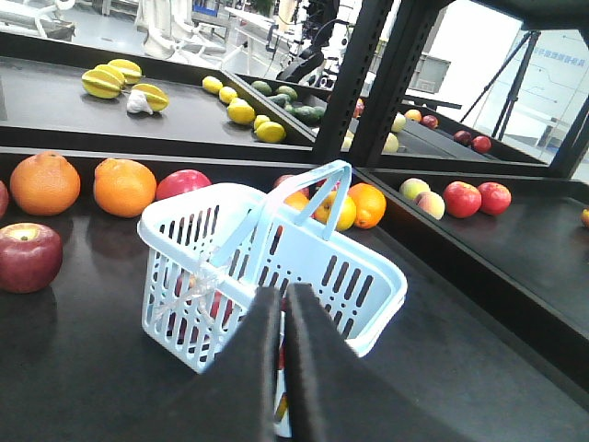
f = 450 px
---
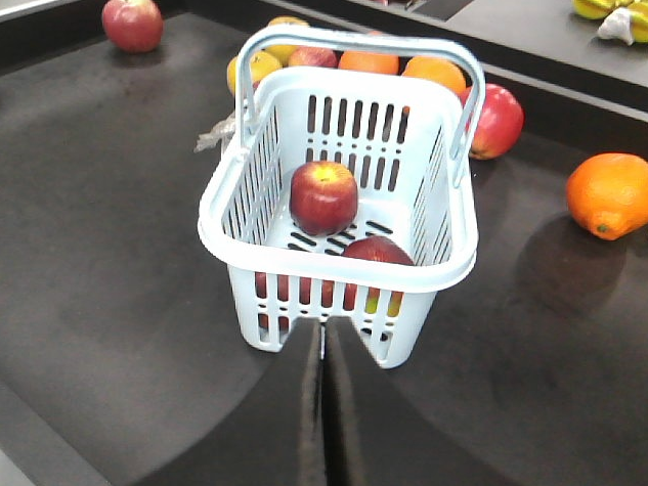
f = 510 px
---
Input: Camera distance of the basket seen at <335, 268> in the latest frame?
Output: 320mm
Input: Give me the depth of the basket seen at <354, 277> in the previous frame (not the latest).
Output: 552mm
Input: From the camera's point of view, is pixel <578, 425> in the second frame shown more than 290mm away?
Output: Yep
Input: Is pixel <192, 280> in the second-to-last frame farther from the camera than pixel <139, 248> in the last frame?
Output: Nope
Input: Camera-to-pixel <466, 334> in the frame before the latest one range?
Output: 711mm
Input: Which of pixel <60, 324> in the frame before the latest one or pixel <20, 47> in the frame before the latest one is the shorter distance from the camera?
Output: Pixel <60, 324> in the frame before the latest one
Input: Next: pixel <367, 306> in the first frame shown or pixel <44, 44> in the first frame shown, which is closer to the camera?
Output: Pixel <367, 306> in the first frame shown
